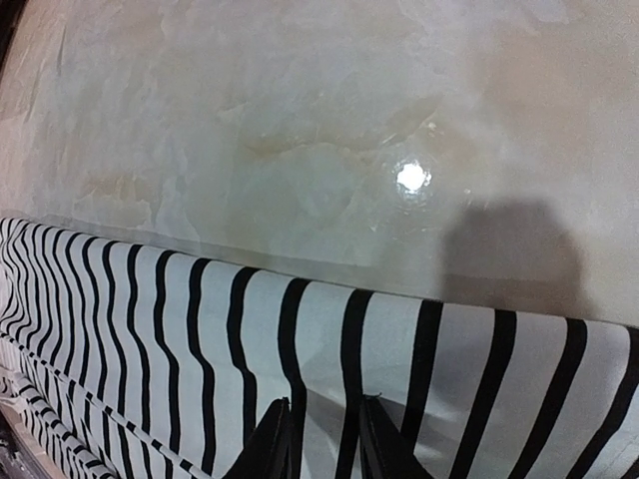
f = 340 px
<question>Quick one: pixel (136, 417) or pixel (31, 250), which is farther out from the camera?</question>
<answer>Pixel (31, 250).</answer>
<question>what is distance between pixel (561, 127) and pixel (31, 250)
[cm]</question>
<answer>Around 28.8 centimeters.</answer>
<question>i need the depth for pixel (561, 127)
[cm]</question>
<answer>Around 7.4 centimeters.</answer>
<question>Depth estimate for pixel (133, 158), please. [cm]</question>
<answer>Around 13.5 centimeters.</answer>
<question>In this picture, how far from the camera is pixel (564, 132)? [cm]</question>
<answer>Around 7.4 centimeters.</answer>
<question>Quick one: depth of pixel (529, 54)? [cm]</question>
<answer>Around 7.6 centimeters.</answer>
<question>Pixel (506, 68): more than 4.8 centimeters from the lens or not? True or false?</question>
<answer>True.</answer>
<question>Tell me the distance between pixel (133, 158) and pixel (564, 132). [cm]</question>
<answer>Around 16.4 centimeters.</answer>
